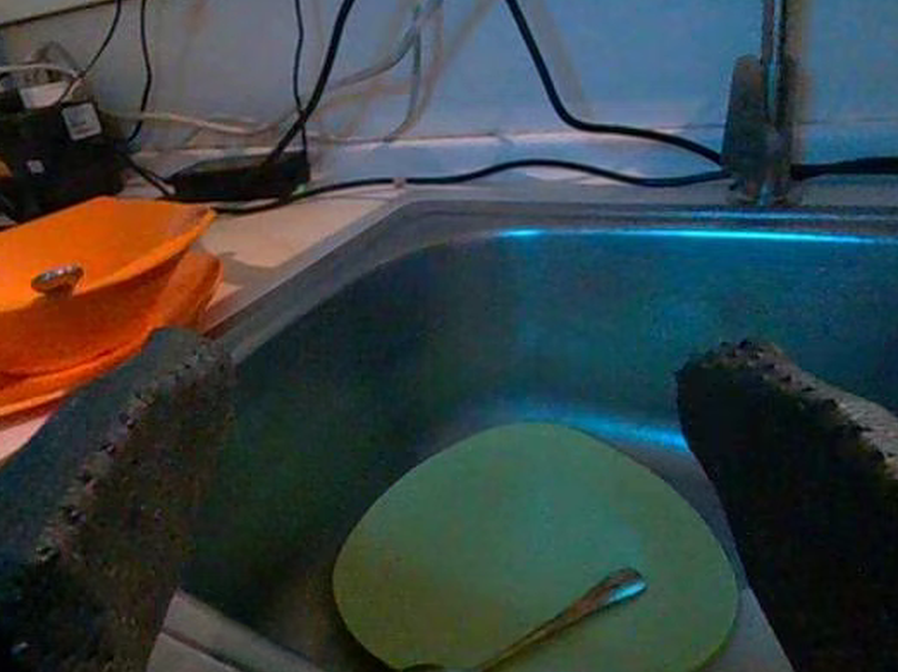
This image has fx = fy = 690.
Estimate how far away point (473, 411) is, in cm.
52.8
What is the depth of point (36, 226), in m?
0.476
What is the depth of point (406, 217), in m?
0.545
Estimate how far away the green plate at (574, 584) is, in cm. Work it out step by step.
Real size ≈ 22.8 cm
Edge pixels: (374, 505), (721, 642)
Size in the image = √((721 − 374)² + (642 − 505)²) = 373 px
Depth = focal length × real size / size in the image = 690 × 22.8 / 373 = 42.2 cm
